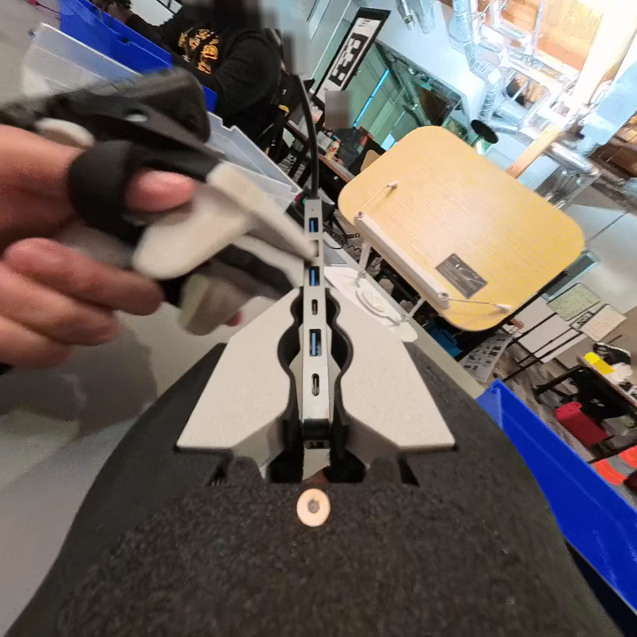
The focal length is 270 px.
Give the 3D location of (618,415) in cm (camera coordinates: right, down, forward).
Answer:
(356.2, 115.5, 328.7)

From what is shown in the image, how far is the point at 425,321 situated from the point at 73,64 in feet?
7.093

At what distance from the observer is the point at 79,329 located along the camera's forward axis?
0.122 metres

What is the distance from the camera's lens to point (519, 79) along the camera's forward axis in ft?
13.888

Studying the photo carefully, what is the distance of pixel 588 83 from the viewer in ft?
10.347

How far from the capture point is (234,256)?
6.44 inches

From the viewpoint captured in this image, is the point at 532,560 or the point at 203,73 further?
the point at 203,73

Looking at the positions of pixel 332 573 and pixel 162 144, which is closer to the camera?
pixel 332 573

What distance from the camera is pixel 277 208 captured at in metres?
0.125

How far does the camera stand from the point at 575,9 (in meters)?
3.258

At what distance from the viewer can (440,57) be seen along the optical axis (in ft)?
14.339

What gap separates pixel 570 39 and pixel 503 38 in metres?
0.805

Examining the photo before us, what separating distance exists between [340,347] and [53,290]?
0.400ft

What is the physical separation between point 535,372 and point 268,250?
241.05 inches

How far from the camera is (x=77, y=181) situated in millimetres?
102

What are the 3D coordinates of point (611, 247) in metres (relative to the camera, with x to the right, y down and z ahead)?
(5.208, -1.267, 4.903)

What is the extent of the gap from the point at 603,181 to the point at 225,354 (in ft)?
20.917

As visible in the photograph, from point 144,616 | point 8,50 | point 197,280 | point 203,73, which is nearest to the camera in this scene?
point 144,616

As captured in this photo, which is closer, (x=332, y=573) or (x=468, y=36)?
(x=332, y=573)

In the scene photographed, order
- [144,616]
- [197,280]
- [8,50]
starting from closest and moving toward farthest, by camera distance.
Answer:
1. [144,616]
2. [197,280]
3. [8,50]

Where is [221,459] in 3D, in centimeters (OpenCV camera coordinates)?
(-2.2, 3.2, 6.2)

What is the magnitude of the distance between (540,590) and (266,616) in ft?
0.131

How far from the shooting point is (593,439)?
3280 mm
